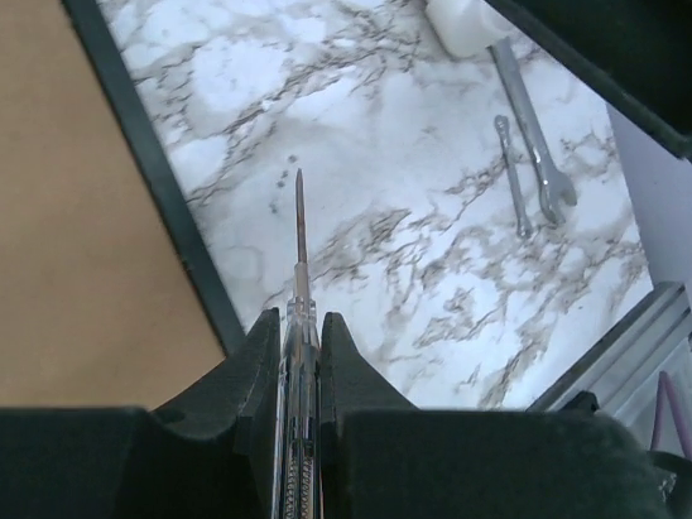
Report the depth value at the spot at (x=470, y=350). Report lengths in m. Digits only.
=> 0.404
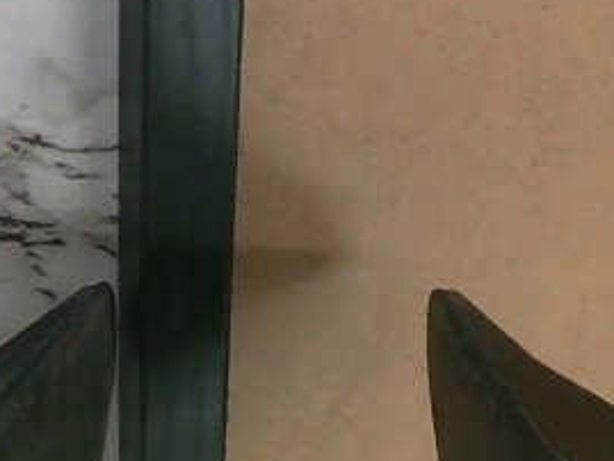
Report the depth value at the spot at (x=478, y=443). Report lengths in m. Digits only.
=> 0.100
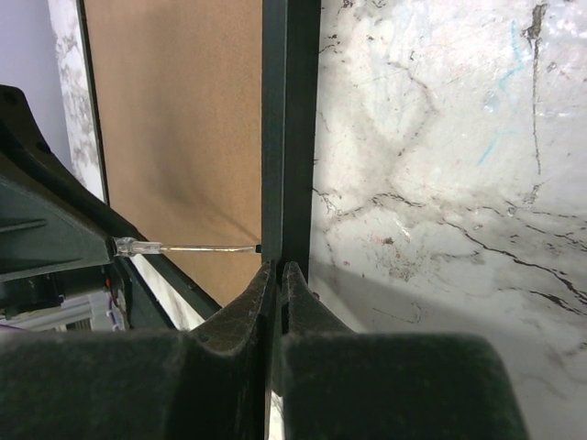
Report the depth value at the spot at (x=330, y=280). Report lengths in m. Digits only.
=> 0.148
